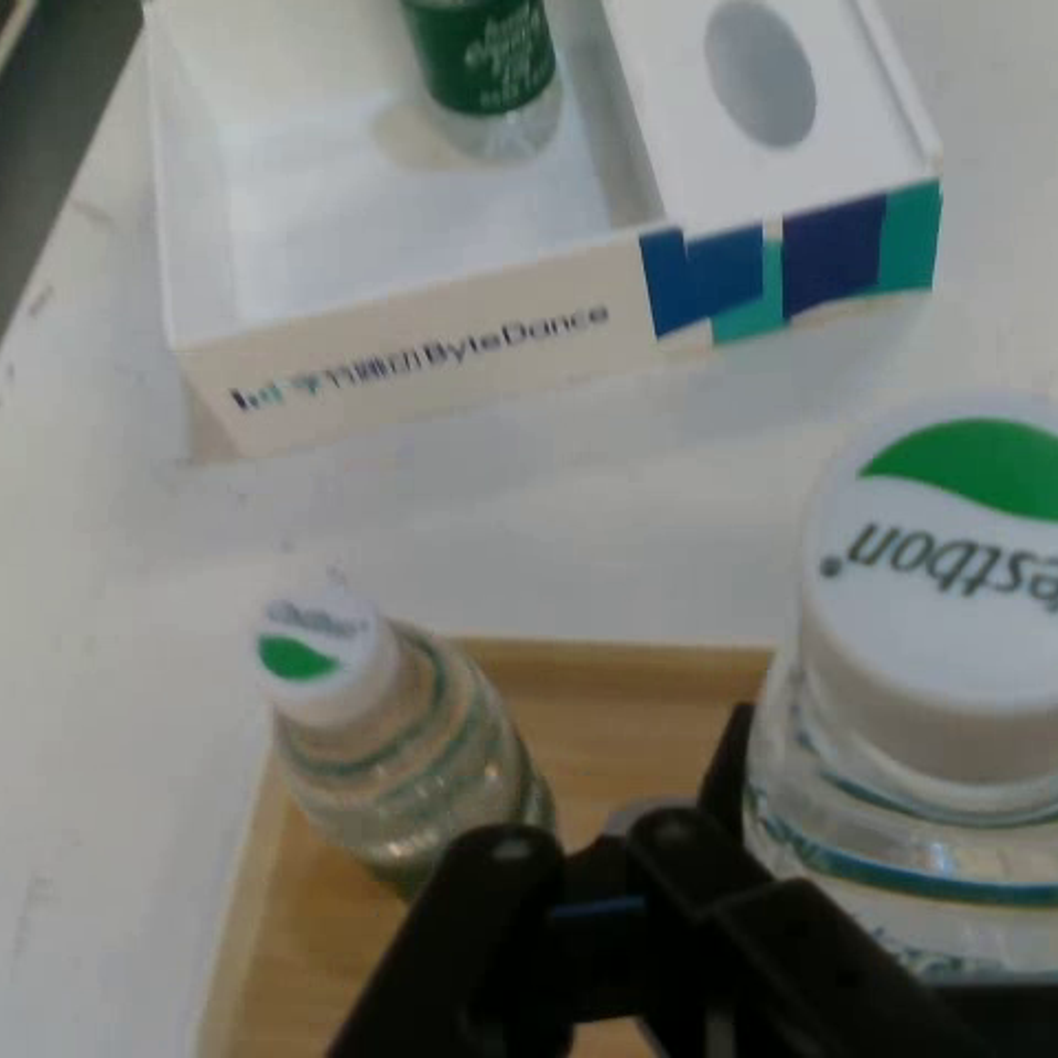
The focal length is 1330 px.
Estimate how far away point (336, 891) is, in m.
0.46
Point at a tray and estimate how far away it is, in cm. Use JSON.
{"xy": [620, 721], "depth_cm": 48.3}
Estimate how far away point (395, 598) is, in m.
0.52
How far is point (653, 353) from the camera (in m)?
0.56
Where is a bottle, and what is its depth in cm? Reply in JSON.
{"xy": [400, 750], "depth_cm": 32.3}
